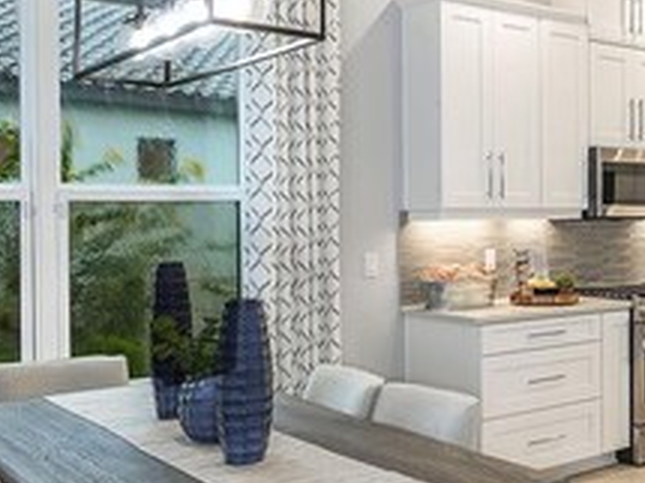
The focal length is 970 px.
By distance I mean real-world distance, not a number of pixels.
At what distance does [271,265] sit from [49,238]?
894 mm

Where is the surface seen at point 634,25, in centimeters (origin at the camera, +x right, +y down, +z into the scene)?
(181, -126, 538)

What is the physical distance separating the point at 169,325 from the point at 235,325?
1.47 ft

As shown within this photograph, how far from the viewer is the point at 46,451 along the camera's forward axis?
8.66 ft

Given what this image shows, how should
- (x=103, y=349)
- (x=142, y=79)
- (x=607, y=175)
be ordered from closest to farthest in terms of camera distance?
1. (x=142, y=79)
2. (x=103, y=349)
3. (x=607, y=175)

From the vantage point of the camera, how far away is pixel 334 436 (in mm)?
2616

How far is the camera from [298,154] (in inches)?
175

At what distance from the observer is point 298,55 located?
4.47 m

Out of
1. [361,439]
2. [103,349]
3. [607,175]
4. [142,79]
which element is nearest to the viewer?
[361,439]

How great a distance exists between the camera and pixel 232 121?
466 cm

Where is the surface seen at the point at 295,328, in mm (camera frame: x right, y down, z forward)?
(-101, 393, 4479)

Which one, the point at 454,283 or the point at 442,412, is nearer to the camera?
the point at 442,412

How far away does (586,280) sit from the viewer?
565cm

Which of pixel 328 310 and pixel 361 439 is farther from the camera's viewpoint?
pixel 328 310

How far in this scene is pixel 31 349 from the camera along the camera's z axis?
4183 mm

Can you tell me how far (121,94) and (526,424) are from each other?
7.91 ft

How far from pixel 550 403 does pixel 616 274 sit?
54.6 inches

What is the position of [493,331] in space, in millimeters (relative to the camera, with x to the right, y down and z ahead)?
(817, 428, 4523)

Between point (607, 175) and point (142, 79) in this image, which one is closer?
point (142, 79)

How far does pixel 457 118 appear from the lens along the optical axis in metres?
4.69

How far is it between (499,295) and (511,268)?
17 centimetres

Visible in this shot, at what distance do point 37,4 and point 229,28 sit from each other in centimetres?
197

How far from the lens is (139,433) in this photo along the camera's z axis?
109 inches
